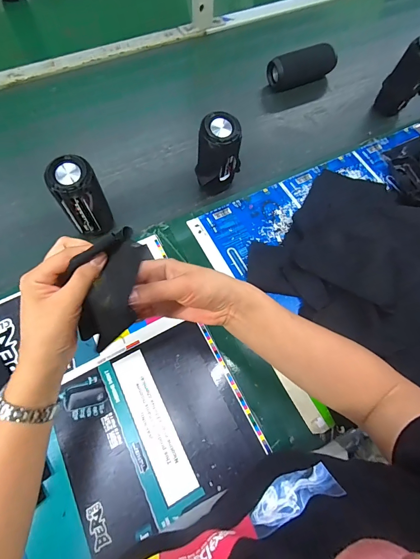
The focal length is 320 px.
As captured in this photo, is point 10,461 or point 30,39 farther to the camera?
point 30,39

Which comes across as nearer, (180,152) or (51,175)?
(51,175)

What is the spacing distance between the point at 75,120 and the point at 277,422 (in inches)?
26.61

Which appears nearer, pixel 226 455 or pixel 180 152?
pixel 226 455

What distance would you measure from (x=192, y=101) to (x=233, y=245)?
1.224 feet

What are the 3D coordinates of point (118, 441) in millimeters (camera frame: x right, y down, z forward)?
(-114, 200, 421)

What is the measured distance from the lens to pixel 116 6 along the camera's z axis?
0.89 m

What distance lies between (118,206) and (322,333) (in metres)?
0.40

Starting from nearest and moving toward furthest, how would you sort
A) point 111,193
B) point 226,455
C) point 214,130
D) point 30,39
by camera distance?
point 226,455
point 214,130
point 111,193
point 30,39

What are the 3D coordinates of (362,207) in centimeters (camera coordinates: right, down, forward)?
(25.8, -12.3, 53.8)

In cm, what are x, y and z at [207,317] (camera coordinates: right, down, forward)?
(-0.2, 4.1, 36.2)

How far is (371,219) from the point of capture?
20.25 inches

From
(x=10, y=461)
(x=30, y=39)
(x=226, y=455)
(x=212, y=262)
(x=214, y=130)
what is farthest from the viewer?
(x=30, y=39)

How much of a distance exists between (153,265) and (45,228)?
370mm

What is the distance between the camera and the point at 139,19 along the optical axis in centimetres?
92.0

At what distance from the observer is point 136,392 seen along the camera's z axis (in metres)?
0.45

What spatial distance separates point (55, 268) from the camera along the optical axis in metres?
0.31

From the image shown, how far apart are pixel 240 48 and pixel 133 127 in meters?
0.35

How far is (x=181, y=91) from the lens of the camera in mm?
688

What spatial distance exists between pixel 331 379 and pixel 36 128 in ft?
2.26

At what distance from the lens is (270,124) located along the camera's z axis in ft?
2.16

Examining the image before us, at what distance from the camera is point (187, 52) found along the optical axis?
2.405 feet

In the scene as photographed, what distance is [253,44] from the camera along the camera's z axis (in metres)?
0.75
